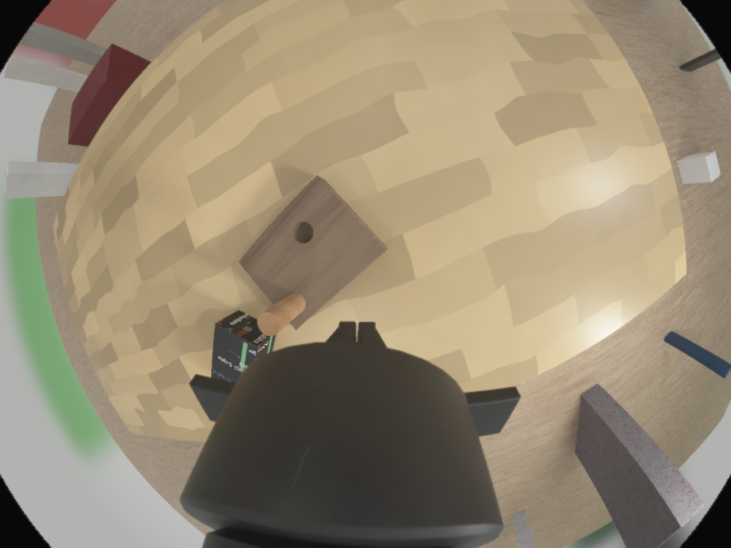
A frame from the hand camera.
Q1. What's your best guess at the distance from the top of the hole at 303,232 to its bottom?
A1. 1.0 cm

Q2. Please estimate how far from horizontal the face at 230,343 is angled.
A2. 0°

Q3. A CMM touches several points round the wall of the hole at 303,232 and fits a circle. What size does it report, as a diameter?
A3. 1.7 cm

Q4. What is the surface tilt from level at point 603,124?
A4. 0°

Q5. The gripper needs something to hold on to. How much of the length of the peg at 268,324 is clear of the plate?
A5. 4.8 cm

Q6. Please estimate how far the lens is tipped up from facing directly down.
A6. 13°

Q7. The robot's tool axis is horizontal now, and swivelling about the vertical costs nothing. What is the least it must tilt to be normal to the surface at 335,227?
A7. 90°

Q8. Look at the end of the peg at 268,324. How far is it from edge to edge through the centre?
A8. 1.7 cm

